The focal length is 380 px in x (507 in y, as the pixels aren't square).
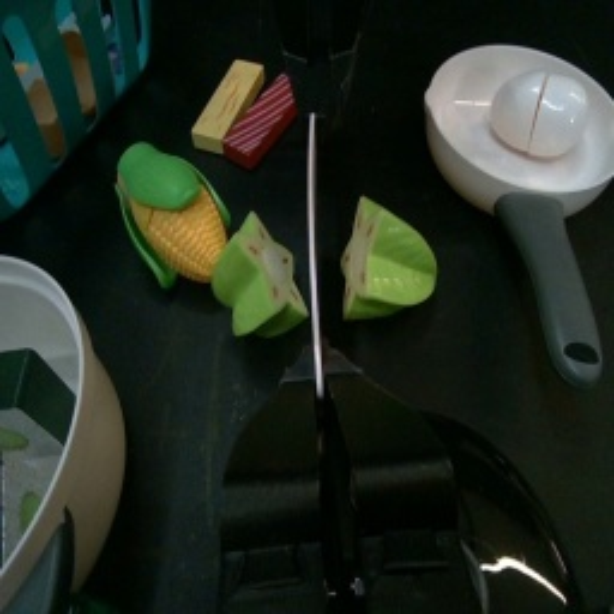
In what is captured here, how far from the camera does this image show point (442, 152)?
222 millimetres

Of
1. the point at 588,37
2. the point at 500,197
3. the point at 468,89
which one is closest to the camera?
the point at 500,197

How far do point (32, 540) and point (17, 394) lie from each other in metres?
0.058

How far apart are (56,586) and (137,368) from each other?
0.298 ft

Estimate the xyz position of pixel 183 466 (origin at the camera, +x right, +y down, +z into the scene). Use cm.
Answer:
(-5.5, 5.2, 16.6)

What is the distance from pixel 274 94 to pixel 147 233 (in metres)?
0.132

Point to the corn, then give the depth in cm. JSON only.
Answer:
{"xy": [173, 212], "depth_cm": 19.1}

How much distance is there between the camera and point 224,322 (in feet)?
0.650

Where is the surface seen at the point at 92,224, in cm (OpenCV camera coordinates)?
(-13.4, -4.0, 23.2)

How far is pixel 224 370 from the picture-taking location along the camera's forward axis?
18.6 cm

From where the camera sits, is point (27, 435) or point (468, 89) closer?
point (27, 435)

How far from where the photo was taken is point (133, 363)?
0.619ft

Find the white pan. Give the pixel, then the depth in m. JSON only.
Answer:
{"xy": [456, 109], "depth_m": 0.252}

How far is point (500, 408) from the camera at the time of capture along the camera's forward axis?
0.569 ft

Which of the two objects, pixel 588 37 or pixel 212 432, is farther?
pixel 588 37

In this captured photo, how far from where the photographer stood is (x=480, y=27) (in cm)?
32.2

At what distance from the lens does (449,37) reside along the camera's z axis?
315mm

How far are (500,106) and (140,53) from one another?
268 mm

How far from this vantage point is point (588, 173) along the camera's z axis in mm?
220
